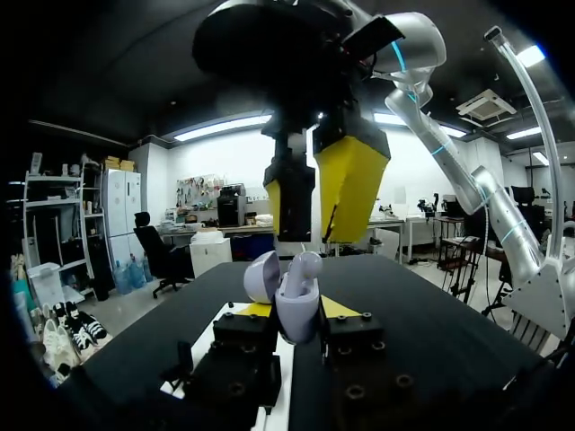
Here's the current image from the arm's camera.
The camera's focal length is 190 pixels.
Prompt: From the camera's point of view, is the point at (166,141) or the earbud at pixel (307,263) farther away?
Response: The point at (166,141).

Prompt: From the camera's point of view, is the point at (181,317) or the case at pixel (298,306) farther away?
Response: The point at (181,317).

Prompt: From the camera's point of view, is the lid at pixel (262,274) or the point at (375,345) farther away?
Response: The lid at pixel (262,274).

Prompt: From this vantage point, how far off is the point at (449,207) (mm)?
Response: 2125 millimetres.

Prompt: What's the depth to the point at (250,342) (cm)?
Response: 7.1 centimetres.

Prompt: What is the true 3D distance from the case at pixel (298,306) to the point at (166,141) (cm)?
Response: 445.3 centimetres.

